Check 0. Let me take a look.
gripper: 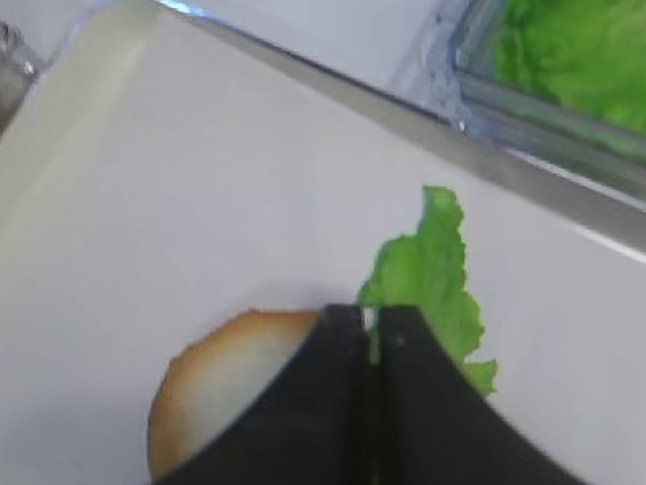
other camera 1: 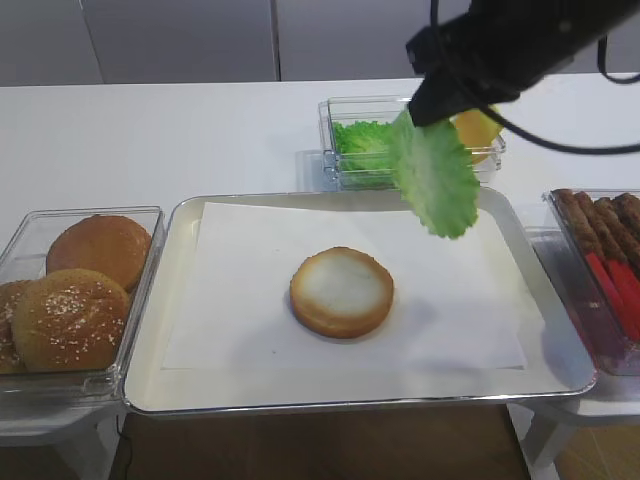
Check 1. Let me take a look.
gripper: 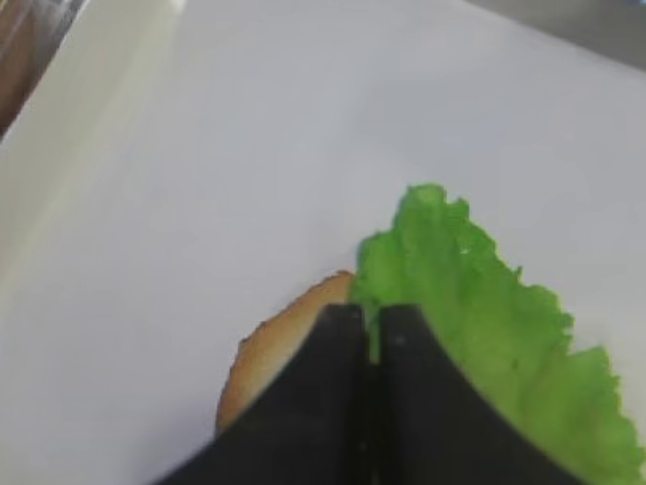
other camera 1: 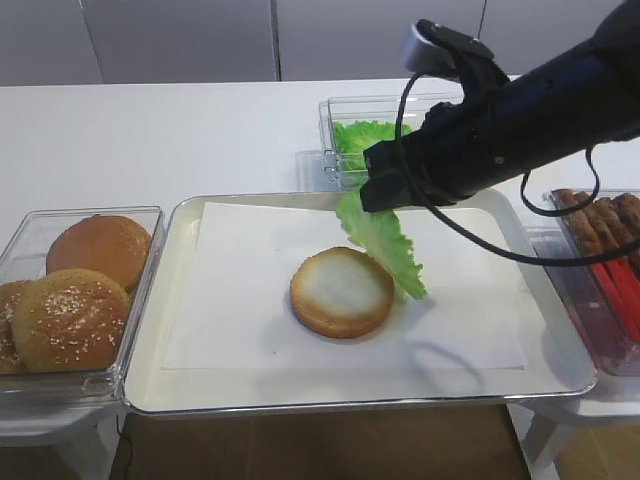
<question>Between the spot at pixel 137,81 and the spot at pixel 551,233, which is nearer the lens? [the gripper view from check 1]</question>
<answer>the spot at pixel 551,233</answer>
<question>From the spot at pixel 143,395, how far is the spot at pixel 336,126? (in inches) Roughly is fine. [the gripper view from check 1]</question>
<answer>4 in</answer>
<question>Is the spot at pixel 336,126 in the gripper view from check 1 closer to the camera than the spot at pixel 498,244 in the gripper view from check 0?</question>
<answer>yes</answer>
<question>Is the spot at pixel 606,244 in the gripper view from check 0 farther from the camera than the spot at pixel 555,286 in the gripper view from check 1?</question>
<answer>yes</answer>
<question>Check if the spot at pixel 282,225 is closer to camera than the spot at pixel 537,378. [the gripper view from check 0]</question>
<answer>no</answer>
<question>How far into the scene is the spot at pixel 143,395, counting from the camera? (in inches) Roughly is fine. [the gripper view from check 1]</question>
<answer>10 in</answer>
